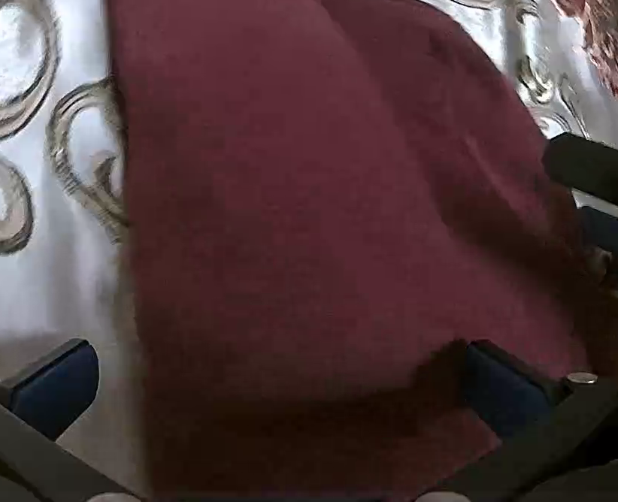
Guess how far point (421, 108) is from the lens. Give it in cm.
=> 23 centimetres
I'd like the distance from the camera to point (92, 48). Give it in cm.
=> 20 centimetres
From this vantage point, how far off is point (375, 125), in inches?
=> 7 inches
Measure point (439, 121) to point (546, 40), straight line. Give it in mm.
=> 168 millimetres
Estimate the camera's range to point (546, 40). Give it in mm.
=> 339 millimetres
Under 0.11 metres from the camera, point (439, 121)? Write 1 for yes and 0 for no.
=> 0
